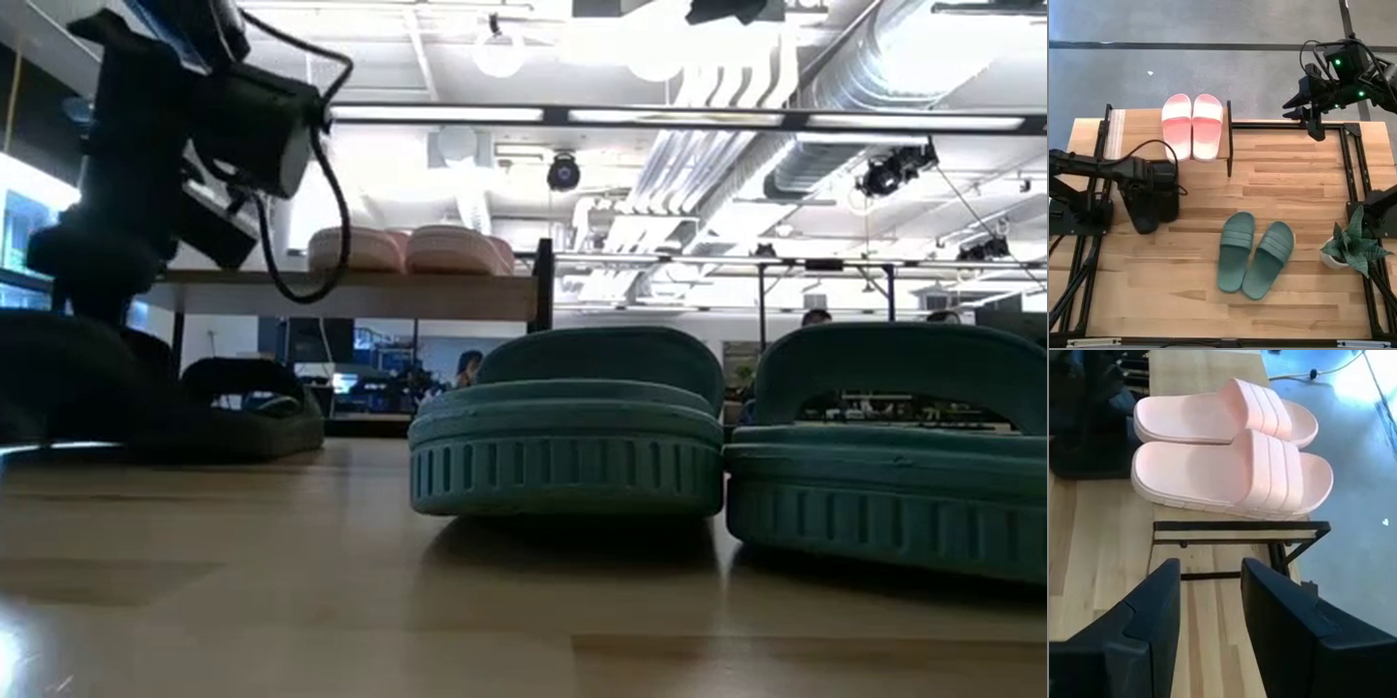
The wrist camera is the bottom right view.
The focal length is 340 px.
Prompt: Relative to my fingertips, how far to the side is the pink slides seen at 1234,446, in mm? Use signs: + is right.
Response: 50

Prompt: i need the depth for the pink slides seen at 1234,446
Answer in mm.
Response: 417

